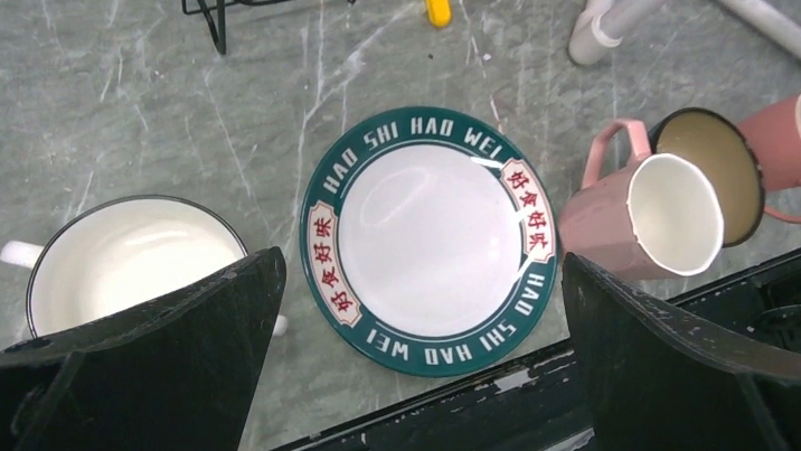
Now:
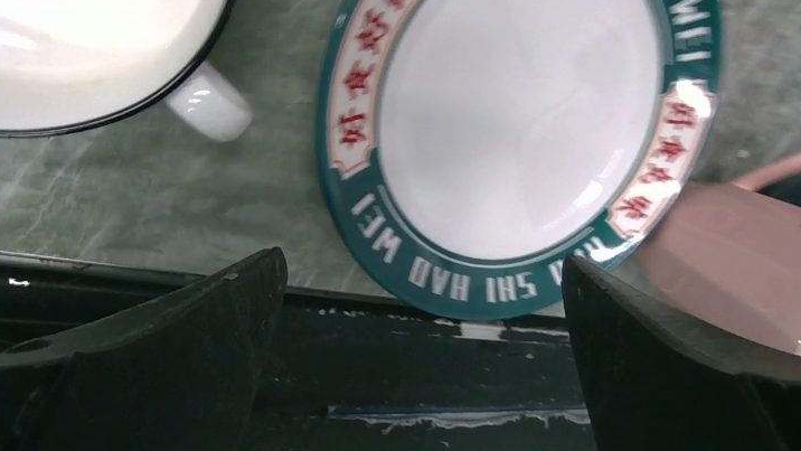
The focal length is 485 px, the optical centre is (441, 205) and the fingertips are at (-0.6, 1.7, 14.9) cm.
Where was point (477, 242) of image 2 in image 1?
[457, 321]
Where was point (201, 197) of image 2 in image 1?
[292, 386]
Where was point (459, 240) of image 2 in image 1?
[445, 326]
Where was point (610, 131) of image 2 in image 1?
[489, 215]
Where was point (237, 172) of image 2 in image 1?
[303, 362]
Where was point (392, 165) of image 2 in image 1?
[374, 307]
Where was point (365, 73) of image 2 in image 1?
[331, 272]
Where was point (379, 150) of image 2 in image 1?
[363, 304]
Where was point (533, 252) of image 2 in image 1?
[499, 305]
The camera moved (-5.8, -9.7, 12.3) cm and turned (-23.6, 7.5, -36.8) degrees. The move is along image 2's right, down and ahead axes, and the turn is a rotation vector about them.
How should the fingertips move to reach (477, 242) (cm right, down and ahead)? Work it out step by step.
Same point in image 1: (457, 321)
Lens distortion: small
With the camera's turn undone = (457, 321) rotated by (23.6, -7.5, 36.8) degrees = (387, 98)
Disparity in y = 98 - 242 = -144 px
Pixels from centre = 98 - 205 = -107 px
Depth = (focal length * move down - pixels from centre * move ahead) / disparity = (485 * (-9.7) - (-107) * 12.3) / (-144) = (-4704.5 - (-1316.1)) / (-144) = -3388.4 / (-144) = 23.5 cm
Right of the camera = (x - centre x) * depth / focal length = (477 - 441) * 23.5 / 485 = 1.7 cm
Down from the camera = (y - centre y) * depth / focal length = (242 - 205) * 23.5 / 485 = 1.8 cm
Offset = (right, down, depth) - fingertips = (1.7, 1.8, 23.5) - (-0.6, 1.7, 14.9) = (2.3, 0.1, 8.6) cm
Between the fingers? no
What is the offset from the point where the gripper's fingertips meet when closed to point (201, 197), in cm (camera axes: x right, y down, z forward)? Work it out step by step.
Same point in image 1: (292, 386)
Lens distortion: small
With the camera's turn undone = (292, 386) rotated by (23.6, -7.5, 36.8) degrees = (207, 47)
Disparity in y = 47 - 197 = -150 px
Pixels from centre = 47 - 205 = -158 px
Depth = (focal length * move down - pixels from centre * move ahead) / disparity = (485 * (-9.7) - (-158) * 12.3) / (-150) = (-4704.5 - (-1943.4)) / (-150) = -2761.1 / (-150) = 18.4 cm
Right of the camera = (x - centre x) * depth / focal length = (201 - 441) * 18.4 / 485 = -9.1 cm
Down from the camera = (y - centre y) * depth / focal length = (197 - 205) * 18.4 / 485 = -0.3 cm
Offset = (right, down, depth) - fingertips = (-9.1, -0.3, 18.4) - (-0.6, 1.7, 14.9) = (-8.5, -2.0, 3.5) cm
Between the fingers? no
